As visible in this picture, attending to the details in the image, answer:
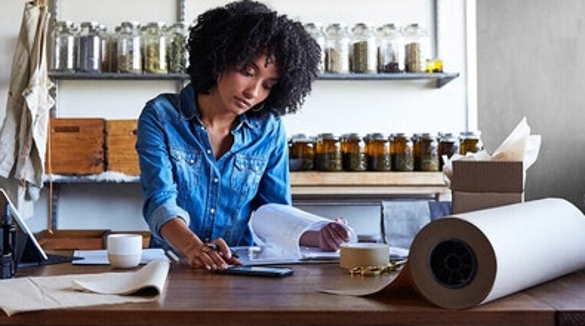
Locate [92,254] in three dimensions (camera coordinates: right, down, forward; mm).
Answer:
(-437, 199, 2111)

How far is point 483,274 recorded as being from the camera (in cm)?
142

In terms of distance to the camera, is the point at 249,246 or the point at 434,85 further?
the point at 434,85

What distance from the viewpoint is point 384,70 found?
4608 millimetres

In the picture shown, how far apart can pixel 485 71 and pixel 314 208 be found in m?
1.12

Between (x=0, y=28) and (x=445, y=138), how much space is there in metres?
2.14

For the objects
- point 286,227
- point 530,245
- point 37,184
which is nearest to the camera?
point 530,245

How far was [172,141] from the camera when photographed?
2374mm

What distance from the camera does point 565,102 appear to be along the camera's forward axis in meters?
5.04

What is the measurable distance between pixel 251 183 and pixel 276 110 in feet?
0.64

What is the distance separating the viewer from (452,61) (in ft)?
16.0

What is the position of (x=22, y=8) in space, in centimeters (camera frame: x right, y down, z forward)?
(-129, -74, 466)

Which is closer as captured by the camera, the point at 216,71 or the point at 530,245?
the point at 530,245

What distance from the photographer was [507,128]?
4.99 m

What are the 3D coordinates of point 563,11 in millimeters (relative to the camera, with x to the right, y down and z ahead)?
(1365, -763, 5043)

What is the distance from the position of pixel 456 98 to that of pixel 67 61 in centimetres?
188

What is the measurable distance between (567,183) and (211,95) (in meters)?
3.11

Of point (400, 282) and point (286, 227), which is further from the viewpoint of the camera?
point (286, 227)

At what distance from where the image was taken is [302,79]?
2370mm

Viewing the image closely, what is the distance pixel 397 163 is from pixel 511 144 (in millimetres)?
2612

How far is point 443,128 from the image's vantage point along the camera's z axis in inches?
191

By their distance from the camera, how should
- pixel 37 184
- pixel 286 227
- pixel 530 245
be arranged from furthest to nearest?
1. pixel 37 184
2. pixel 286 227
3. pixel 530 245

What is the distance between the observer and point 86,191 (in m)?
4.68
